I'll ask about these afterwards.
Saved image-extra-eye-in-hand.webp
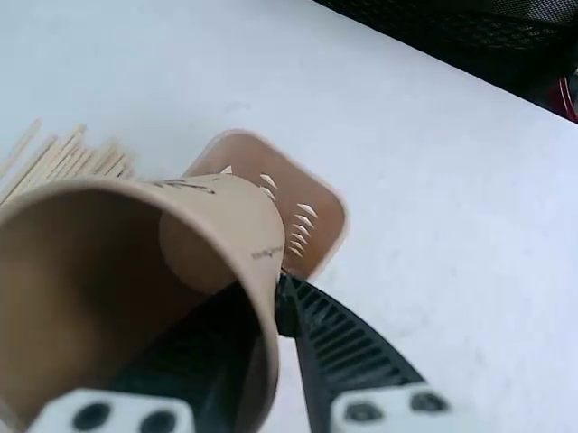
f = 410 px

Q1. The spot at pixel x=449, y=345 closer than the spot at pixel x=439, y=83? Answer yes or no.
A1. Yes

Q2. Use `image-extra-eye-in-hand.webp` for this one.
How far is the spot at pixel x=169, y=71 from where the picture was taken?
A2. 15.3 in

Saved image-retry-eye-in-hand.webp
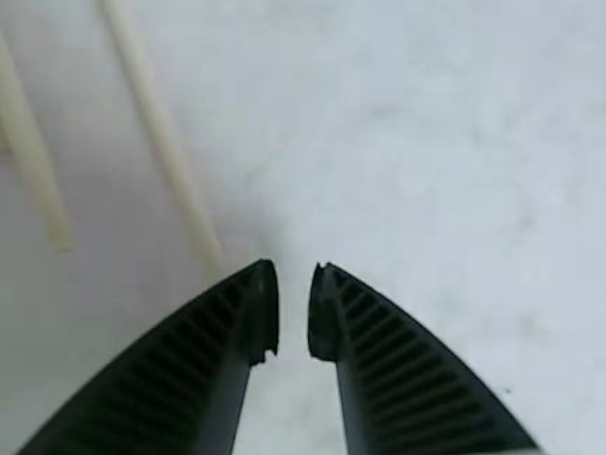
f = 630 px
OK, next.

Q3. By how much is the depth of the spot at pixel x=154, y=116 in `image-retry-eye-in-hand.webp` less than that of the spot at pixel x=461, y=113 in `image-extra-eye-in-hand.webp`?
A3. 9.9 in

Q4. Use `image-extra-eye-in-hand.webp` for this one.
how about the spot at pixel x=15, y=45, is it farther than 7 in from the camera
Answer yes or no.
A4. Yes

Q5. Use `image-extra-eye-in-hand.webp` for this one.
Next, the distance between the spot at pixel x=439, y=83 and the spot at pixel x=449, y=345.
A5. 9.9 in

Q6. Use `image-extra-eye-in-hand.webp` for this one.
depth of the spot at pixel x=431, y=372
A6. 12.5 in

